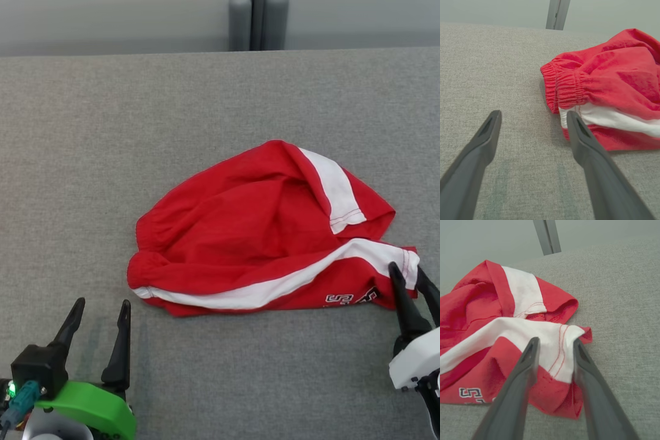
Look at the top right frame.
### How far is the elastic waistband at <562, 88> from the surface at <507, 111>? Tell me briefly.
The distance is about 70 millimeters.

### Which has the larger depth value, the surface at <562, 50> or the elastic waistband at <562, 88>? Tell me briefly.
I'd go with the surface at <562, 50>.

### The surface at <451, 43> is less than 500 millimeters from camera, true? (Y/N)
Y

